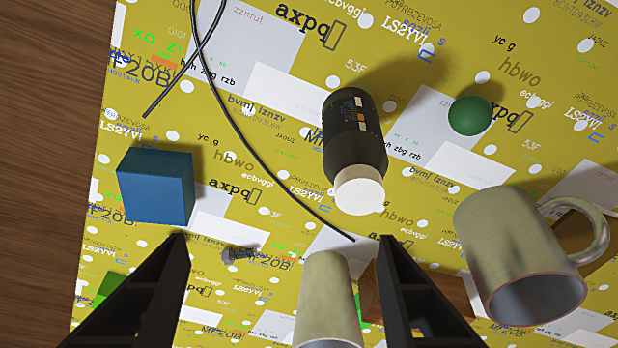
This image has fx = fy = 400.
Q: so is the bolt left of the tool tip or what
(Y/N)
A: Y
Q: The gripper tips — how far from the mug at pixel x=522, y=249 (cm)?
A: 26 cm
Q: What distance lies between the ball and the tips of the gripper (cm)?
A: 21 cm
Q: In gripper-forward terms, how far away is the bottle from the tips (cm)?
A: 12 cm
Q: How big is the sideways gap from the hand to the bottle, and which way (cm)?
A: right by 4 cm
